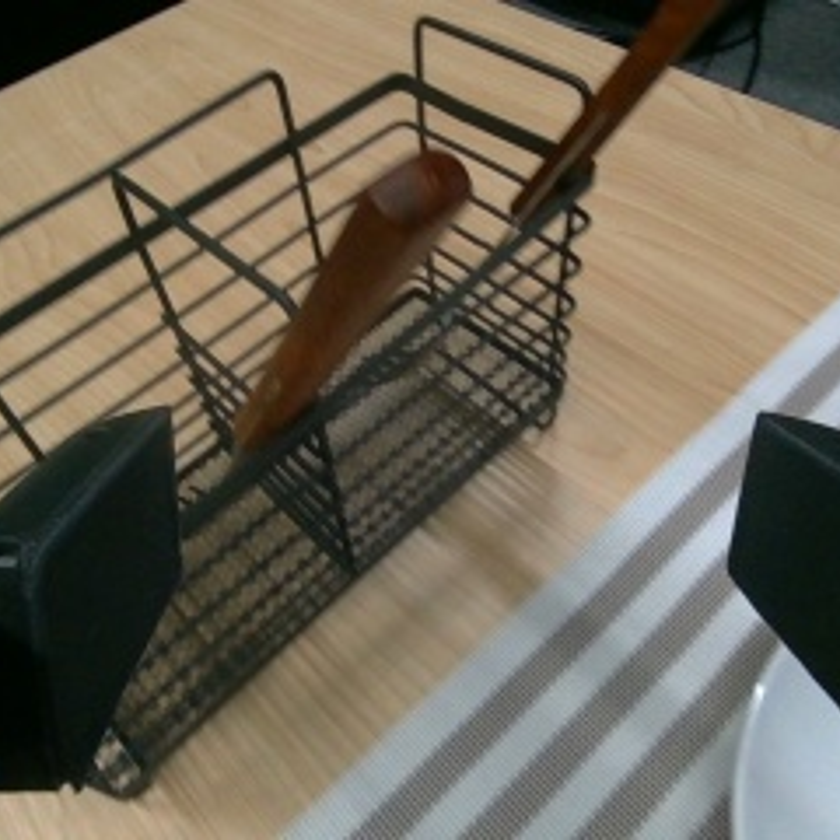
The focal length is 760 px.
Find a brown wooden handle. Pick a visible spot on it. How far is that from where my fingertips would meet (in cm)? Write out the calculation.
Where the fingertips would meet: at (440, 463), depth ~ 11.2 cm
Brown wooden handle: at (404, 208), depth ~ 10.0 cm
Forward = object depth - fingertip depth = 10.0 - 11.2 = -1.2 cm
Right of the fingertips ~ -0.6 cm
Down from the fingertips ~ -3.4 cm
Distance = sqrt(forward**2 + right**2 + down**2) = sqrt((-1.2)**2 + (-0.6)**2 + (-3.4)**2) = 3.7 cm
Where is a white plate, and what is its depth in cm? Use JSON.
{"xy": [817, 792], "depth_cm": 21.8}
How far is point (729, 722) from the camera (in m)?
0.239
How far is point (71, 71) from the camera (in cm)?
52.9
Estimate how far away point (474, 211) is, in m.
0.396
